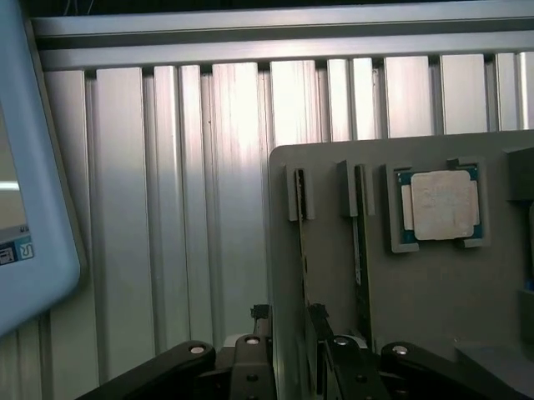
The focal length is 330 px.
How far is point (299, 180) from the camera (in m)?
0.20
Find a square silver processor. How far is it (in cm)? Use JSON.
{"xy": [444, 200], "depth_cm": 20.5}
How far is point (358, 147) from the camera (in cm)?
22.0
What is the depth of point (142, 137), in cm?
22.5
